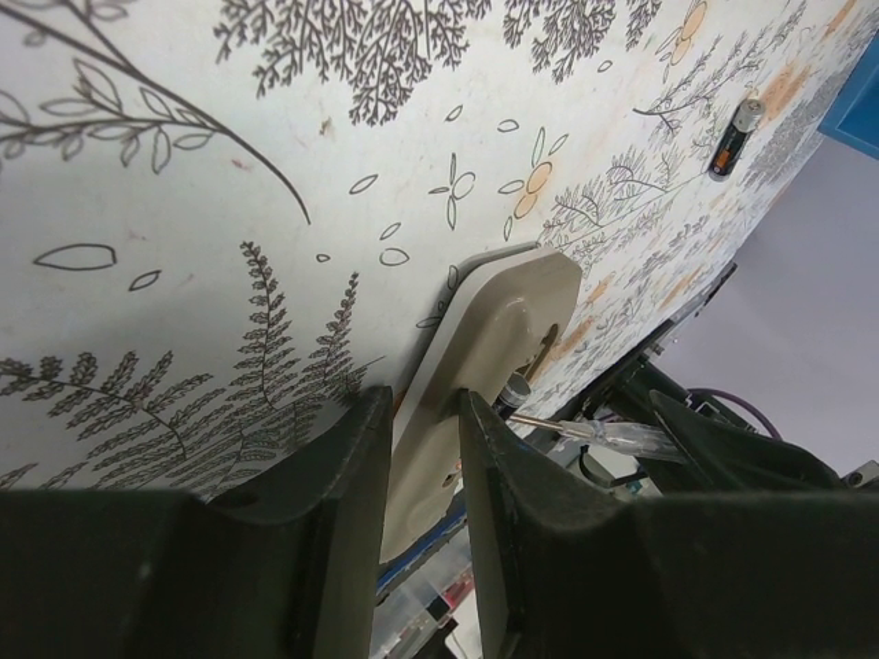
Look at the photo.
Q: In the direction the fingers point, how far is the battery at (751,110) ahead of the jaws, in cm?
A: roughly 13.3 centimeters
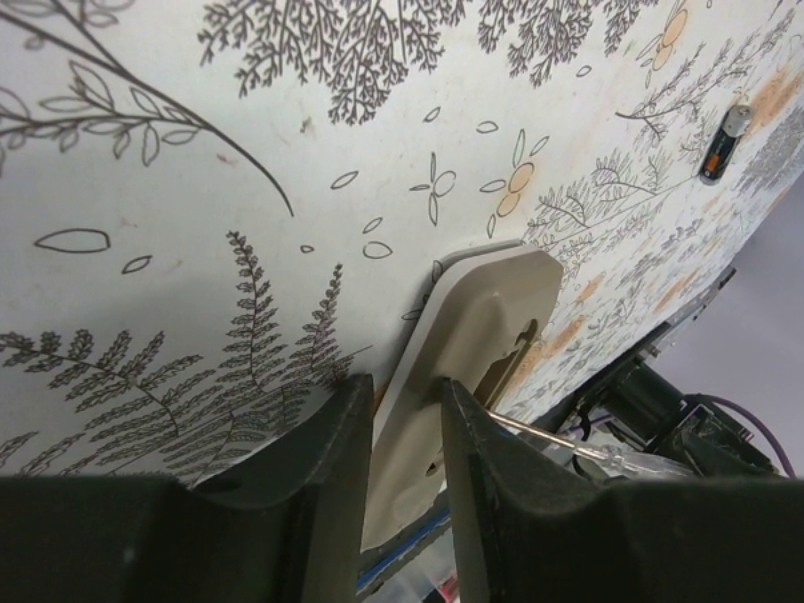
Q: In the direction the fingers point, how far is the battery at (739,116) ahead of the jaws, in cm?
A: roughly 12.7 centimeters
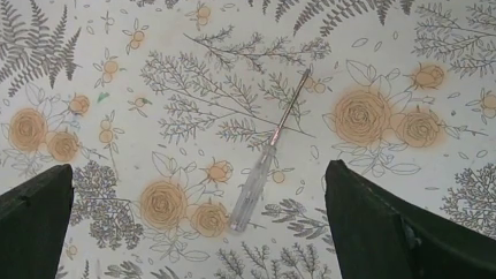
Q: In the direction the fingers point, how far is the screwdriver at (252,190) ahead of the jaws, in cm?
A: roughly 10.1 centimeters
